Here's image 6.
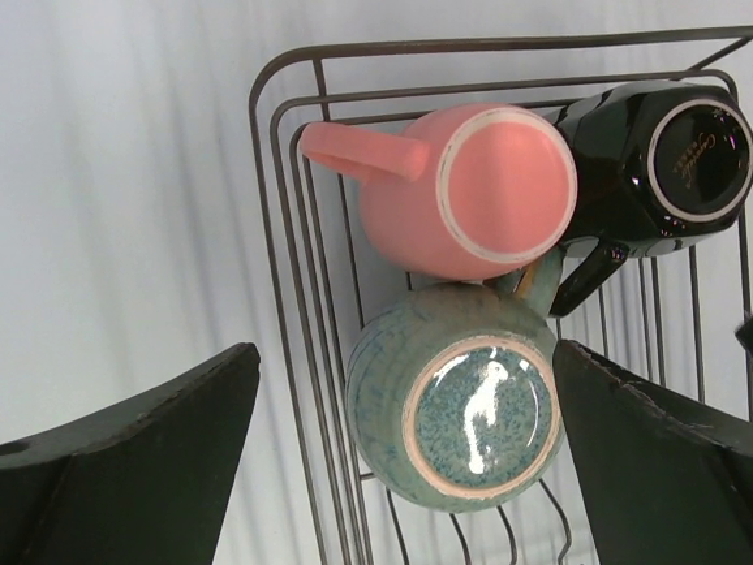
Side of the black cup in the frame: right.
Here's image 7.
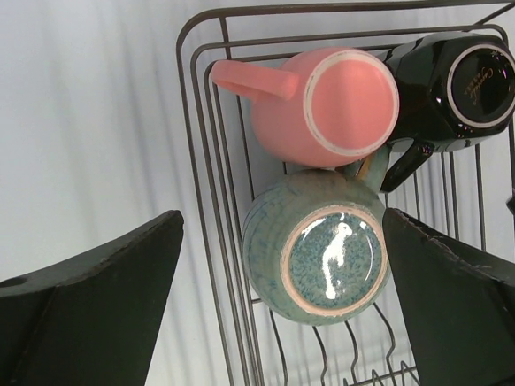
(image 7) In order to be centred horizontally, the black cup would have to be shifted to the left.
